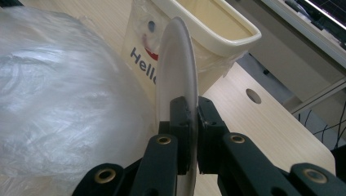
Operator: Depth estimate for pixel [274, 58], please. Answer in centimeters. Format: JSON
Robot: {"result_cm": 142.7}
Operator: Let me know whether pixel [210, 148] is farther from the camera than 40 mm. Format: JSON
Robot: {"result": true}
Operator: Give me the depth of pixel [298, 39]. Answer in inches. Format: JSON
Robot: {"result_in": 50.3}
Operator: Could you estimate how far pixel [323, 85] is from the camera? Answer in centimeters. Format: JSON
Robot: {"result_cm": 128.6}
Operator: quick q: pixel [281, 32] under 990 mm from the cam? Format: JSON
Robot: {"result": false}
